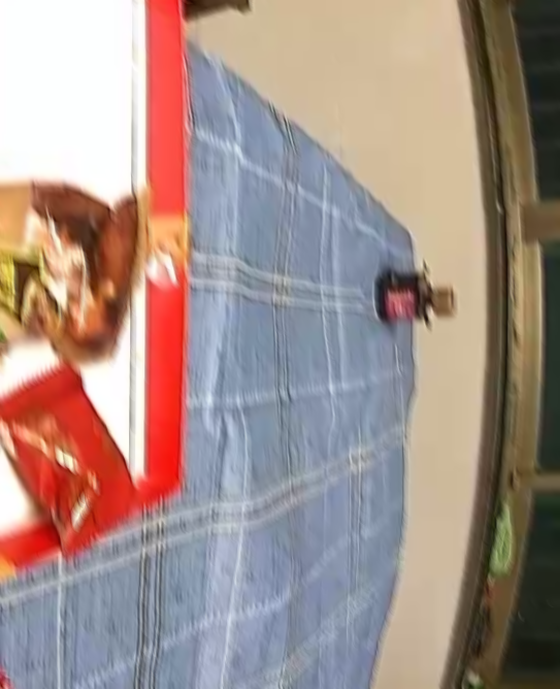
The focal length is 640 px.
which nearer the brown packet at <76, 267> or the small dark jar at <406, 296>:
The brown packet.
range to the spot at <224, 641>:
41.7 cm.
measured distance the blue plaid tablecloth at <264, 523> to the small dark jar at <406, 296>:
38.4 cm.
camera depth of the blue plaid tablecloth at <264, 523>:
43.5 cm.
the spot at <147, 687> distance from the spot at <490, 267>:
130.9 cm.
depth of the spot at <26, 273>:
19.6 cm.
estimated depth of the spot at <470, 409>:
148.2 cm.
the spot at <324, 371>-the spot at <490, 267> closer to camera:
The spot at <324, 371>.
